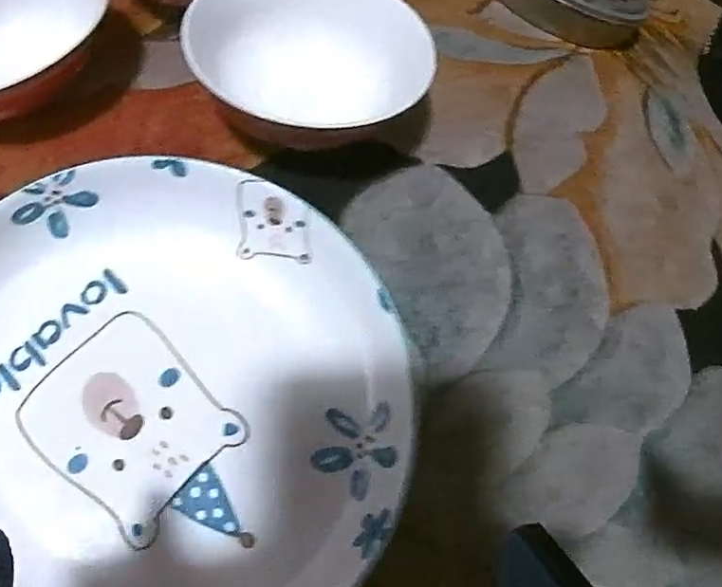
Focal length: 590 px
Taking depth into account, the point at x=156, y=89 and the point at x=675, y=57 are 0.385 meters apart.
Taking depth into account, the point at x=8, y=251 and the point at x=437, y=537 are 0.198 meters apart.
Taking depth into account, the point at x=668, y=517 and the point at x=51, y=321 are 0.284 meters apart.
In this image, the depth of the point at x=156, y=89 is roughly 0.263 meters.
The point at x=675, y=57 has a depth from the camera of 0.389 meters.
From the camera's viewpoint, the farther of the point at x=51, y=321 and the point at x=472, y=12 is the point at x=472, y=12.
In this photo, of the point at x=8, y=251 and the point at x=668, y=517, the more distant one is the point at x=668, y=517.
